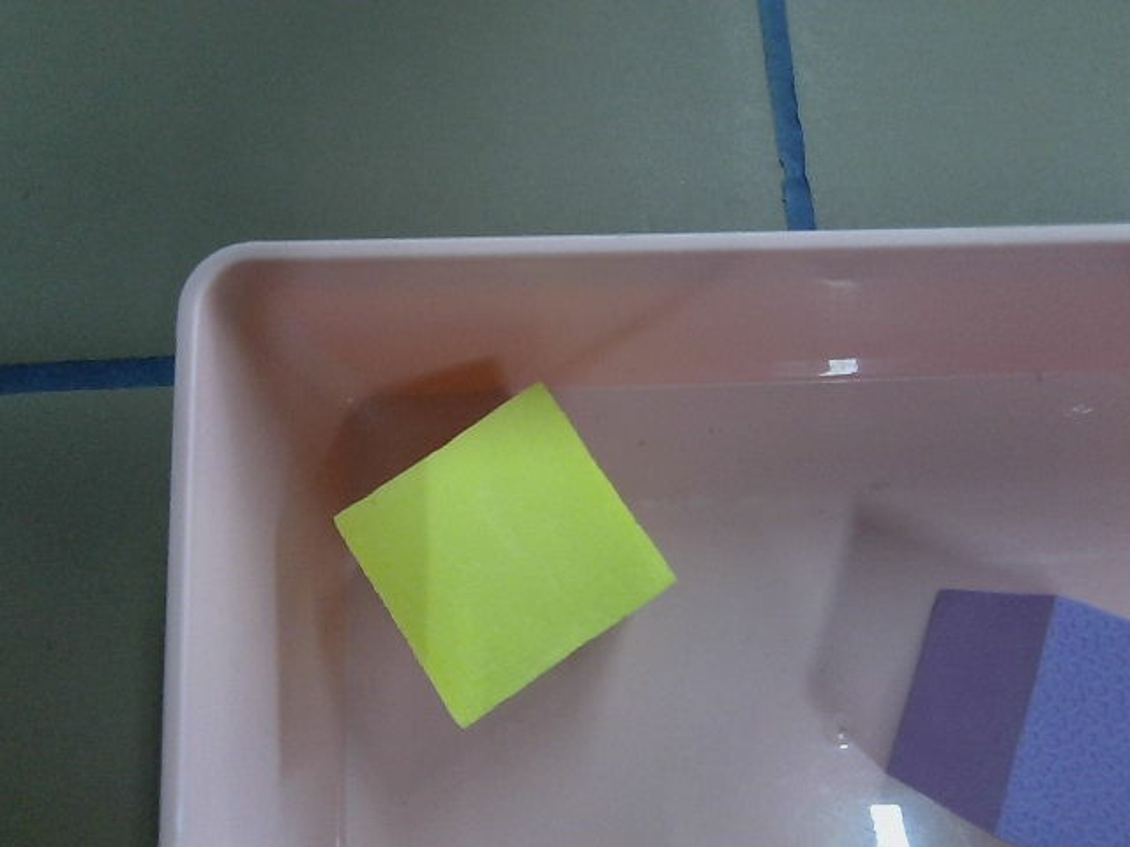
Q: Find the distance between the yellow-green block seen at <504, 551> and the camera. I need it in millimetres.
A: Around 204 millimetres
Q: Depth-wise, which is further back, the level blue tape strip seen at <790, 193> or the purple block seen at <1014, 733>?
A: The level blue tape strip
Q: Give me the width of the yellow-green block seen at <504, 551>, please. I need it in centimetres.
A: Around 6.3 centimetres
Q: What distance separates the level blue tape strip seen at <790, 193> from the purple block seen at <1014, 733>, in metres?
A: Around 0.183 metres
